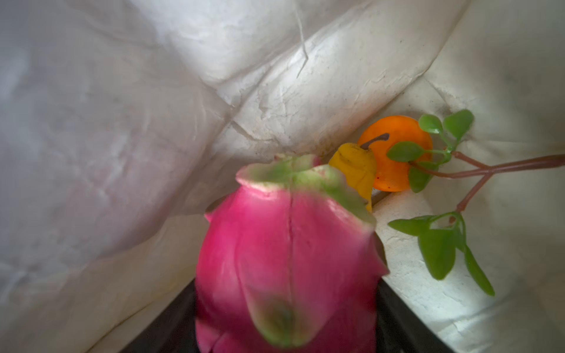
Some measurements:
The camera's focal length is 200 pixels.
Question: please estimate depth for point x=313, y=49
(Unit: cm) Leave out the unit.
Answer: 10.8

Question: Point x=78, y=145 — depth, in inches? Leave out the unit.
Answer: 2.2

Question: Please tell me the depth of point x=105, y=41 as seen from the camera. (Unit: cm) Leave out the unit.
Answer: 5.6

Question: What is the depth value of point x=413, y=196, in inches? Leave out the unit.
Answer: 6.9

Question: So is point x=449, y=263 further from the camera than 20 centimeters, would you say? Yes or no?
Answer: No.

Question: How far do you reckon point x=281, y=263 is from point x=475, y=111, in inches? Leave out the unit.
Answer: 7.5

